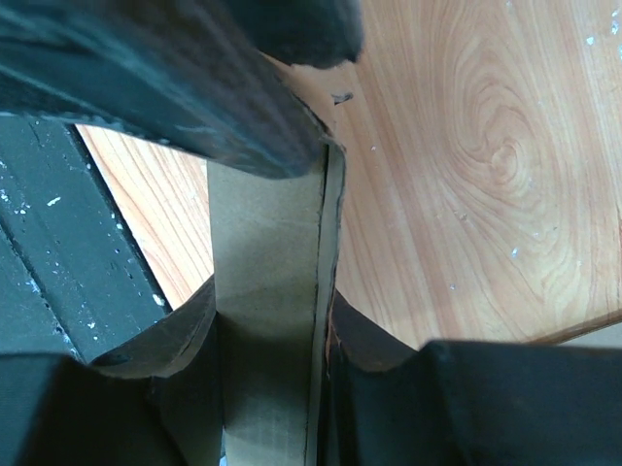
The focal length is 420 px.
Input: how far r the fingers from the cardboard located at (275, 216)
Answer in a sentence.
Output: Right now, the cardboard located at (275, 216) is 68 mm from the gripper tips.
